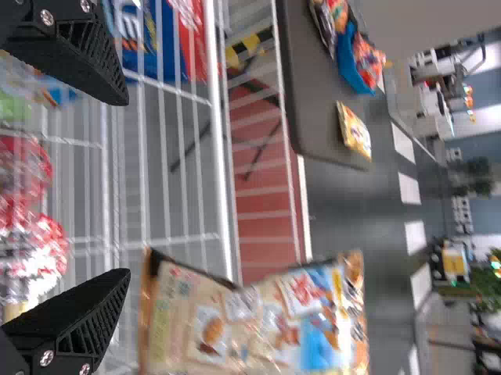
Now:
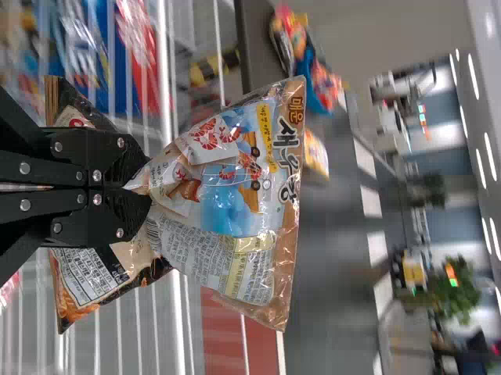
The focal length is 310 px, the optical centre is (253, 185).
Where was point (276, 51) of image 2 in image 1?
[316, 24]
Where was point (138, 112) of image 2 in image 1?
[186, 80]
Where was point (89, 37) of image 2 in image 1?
[136, 0]
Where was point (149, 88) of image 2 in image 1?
[197, 54]
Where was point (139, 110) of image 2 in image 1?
[187, 78]
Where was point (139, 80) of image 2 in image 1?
[187, 45]
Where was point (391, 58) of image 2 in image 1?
[440, 31]
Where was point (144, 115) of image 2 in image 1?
[192, 82]
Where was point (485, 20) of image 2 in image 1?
out of view
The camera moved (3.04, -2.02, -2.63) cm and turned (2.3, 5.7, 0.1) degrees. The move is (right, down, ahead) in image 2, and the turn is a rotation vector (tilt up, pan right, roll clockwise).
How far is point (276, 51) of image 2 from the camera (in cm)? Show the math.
Match in image 1: (316, 24)
Lens distortion: small
Without the rotation = (316, 24) rotated by (-2.3, -5.7, -0.1) degrees = (283, 42)
Disparity in y = 42 − 51 = -9 px, too small to triangulate
Depth by eye ≈ 123.0 cm
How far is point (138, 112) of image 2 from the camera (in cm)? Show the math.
Match in image 1: (186, 80)
Lens distortion: small
Without the rotation = (186, 80) rotated by (-2.3, -5.7, -0.1) degrees = (154, 91)
Disparity in y = 91 − 112 = -21 px
Pixels from centre = 91 − 185 = -94 px
Depth = (focal length × move down − pixels from centre × move ahead) ÷ disparity = (310 × (-2.02) − (-94) × (-2.63)) ÷ (-21) = (-626.2 − 247.22) ÷ (-21) = -873.42 ÷ (-21) = 41.6 cm
